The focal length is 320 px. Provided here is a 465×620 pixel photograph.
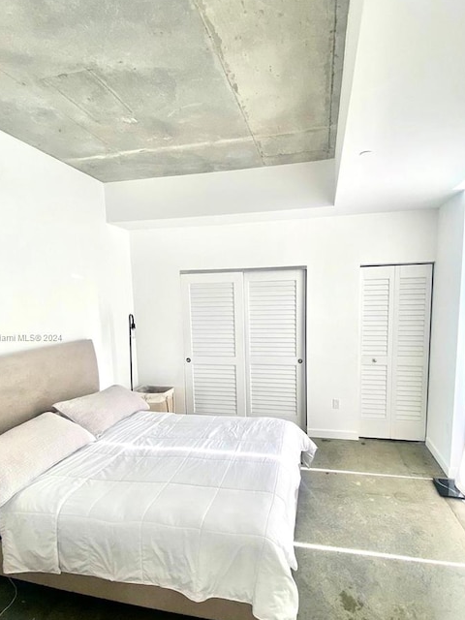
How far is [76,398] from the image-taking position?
2.70 metres

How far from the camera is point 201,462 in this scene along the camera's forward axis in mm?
1936

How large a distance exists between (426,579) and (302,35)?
9.42ft

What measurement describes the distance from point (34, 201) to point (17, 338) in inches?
42.3

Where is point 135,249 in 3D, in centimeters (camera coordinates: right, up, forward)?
(-117, 71, 408)

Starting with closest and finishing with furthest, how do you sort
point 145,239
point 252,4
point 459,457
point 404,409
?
point 252,4, point 459,457, point 404,409, point 145,239

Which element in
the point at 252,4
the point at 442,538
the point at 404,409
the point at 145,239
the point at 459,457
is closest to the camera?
the point at 252,4

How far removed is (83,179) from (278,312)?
2.36m

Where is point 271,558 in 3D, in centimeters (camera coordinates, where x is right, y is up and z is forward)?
(17, -105, 127)

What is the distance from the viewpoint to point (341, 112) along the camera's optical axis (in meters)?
1.84

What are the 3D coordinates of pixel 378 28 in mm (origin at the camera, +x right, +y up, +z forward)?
(476, 902, 1118)

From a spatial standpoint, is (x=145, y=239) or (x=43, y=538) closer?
(x=43, y=538)

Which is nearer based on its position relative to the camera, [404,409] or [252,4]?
[252,4]

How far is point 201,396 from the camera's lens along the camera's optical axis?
4.00 meters

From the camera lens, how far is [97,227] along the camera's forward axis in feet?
11.2

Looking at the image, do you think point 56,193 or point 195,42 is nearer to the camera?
point 195,42

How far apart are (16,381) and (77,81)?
188cm

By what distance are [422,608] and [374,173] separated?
261 cm

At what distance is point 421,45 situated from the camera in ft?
3.87

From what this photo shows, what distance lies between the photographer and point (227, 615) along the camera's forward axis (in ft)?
4.40

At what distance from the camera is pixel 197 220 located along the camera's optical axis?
3.68 meters

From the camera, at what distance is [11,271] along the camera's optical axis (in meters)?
2.43

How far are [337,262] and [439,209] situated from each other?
1.06 meters
